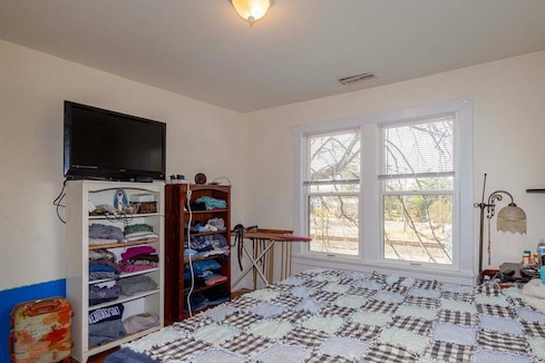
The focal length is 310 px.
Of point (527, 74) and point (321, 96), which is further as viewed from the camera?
point (321, 96)

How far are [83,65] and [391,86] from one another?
299 centimetres

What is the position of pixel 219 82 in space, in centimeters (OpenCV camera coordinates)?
(-54, -102, 337)

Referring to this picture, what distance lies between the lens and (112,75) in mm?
3238

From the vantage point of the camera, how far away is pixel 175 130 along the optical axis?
12.3ft

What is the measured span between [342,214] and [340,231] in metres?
0.21

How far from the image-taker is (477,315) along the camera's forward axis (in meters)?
1.55

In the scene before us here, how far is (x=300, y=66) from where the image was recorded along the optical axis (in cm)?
291

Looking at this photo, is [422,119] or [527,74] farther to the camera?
[422,119]

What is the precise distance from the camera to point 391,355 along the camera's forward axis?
1.17 metres

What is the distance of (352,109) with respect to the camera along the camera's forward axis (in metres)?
3.55

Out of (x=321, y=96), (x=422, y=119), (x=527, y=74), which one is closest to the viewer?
(x=527, y=74)

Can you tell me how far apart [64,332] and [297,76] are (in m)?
3.00

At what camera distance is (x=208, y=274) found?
3602 millimetres

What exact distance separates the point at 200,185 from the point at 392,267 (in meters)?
2.27

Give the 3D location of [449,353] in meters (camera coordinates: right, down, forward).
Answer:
(0.73, 0.70, 1.16)

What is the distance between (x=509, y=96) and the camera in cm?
262

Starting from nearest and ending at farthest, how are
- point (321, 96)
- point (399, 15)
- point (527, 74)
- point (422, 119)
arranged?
point (399, 15), point (527, 74), point (422, 119), point (321, 96)

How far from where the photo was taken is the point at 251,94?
3709 millimetres

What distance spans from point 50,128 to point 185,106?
1.42 m

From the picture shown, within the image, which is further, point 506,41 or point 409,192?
point 409,192

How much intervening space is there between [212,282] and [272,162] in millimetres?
1724

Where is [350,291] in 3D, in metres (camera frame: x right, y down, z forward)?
(0.56, 0.79, 2.11)
